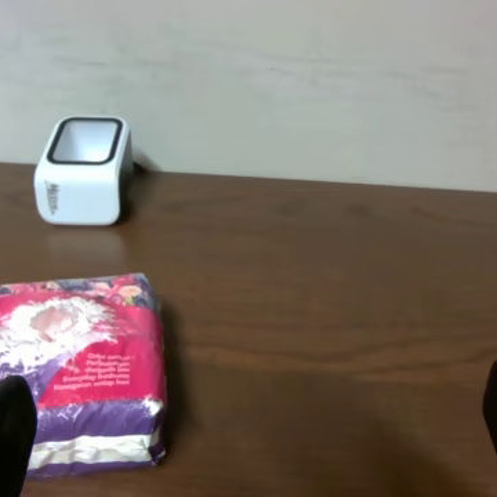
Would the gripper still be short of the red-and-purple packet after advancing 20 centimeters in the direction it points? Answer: nope
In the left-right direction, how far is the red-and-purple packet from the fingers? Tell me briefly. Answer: Maybe 10.6 centimeters left.
